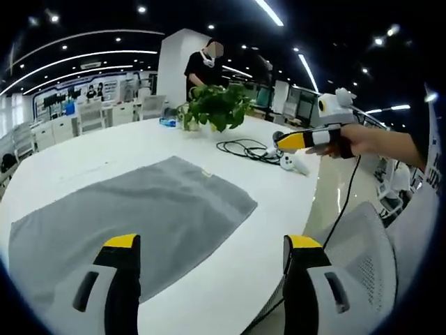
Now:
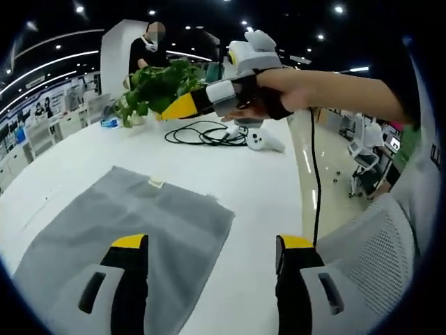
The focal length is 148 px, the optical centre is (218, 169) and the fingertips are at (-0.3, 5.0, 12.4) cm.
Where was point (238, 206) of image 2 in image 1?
[262, 200]
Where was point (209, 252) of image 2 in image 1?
[234, 221]
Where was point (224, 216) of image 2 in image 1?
[250, 203]
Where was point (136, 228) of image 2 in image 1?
[188, 195]
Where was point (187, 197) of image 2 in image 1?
[227, 186]
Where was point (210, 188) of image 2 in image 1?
[245, 185]
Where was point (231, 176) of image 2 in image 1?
[262, 182]
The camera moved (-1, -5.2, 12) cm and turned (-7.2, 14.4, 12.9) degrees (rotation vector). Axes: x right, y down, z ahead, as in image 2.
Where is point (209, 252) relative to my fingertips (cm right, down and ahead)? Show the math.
Match in image 1: (234, 221)
Lens distortion: too large to triangulate
Estimated depth ≈ 19.4 cm
Right of the camera ≈ -1.4 cm
Down from the camera ≈ 12.1 cm
Offset = (right, down, depth) − fingertips = (-1.4, 12.1, 19.4) − (-0.3, 5.0, 12.4) = (-1.1, 7.1, 7.0) cm
Would the fingertips close on that exact spot? no
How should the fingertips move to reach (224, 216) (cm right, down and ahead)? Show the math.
Match in image 1: (250, 203)
Lens distortion: small
Corrected for the turn = (250, 203) rotated by (7.2, -14.4, -12.9) degrees = (217, 180)
Parallax in y = 180 − 216 = -36 px
Pixels from centre = 180 − 169 = 11 px
Depth = (focal length × move down − pixels from centre × move ahead) ÷ parallax = (148 × (-5.2) − 11 × 12) ÷ (-36) = (-769.6 − 132) ÷ (-36) = -901.6 ÷ (-36) = 25.0 cm
Right of the camera ≈ 0.9 cm
Down from the camera ≈ 8.2 cm
Offset = (right, down, depth) − fingertips = (0.9, 8.2, 25.0) − (-0.3, 5.0, 12.4) = (1.2, 3.2, 12.6) cm
Would the fingertips close on that exact spot? no
